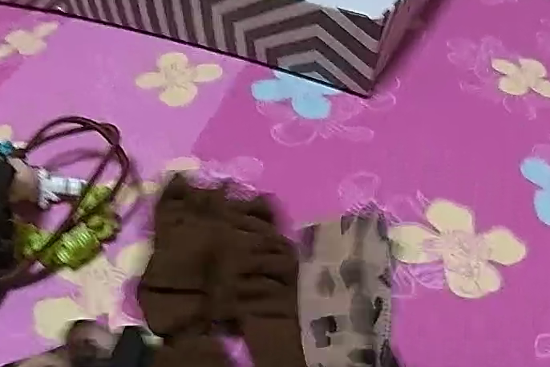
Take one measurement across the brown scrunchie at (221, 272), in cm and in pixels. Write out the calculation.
Real size ≈ 4.4 cm
Edge pixels: (139, 300), (297, 300)
Apparent size = 297 − 139 = 158 px
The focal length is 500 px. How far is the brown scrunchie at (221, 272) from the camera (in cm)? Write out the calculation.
Depth = focal length × real size ÷ apparent size = 500 × 4.4 ÷ 158 = 13.9 cm
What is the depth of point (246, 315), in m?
0.128
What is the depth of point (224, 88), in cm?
20.6
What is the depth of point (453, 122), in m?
0.187
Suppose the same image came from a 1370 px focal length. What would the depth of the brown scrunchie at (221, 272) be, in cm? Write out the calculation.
Depth = focal length × real size ÷ apparent size = 1370 × 4.4 ÷ 158 = 38.2 cm
